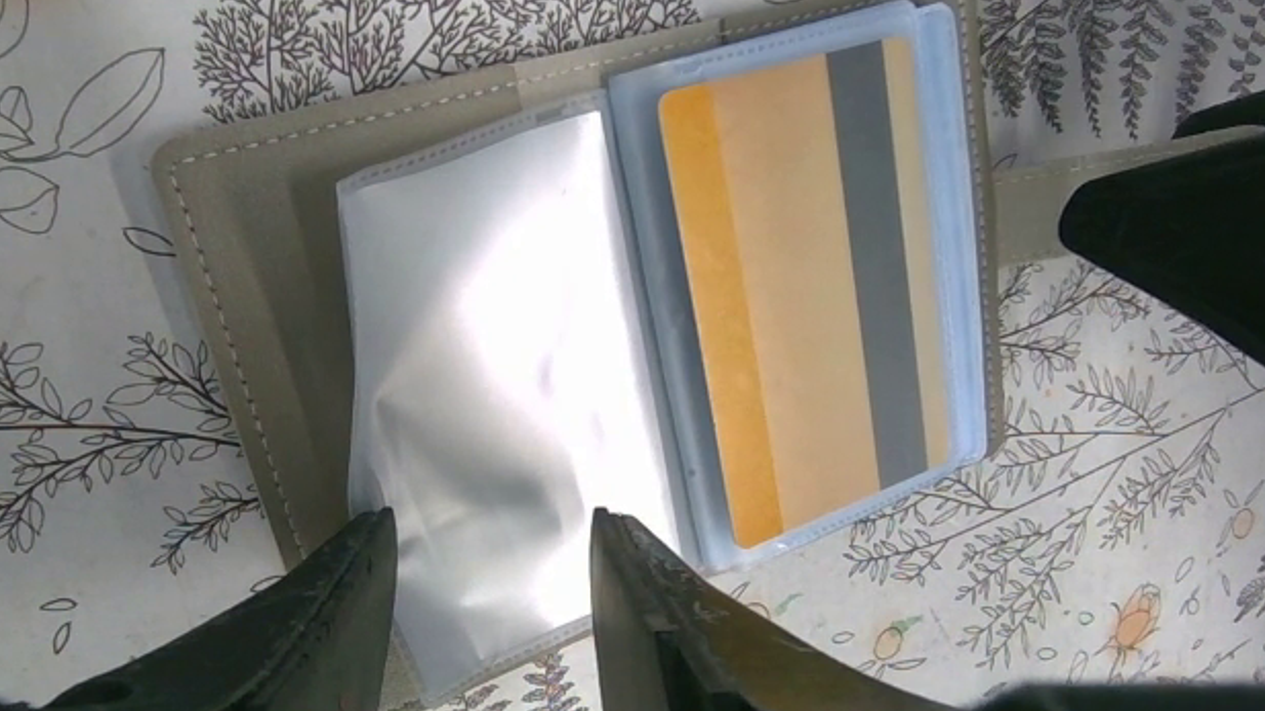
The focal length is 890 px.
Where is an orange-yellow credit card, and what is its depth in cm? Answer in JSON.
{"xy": [790, 138], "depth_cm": 15.5}
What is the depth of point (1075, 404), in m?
0.22
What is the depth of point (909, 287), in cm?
17.1
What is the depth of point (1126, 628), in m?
0.24
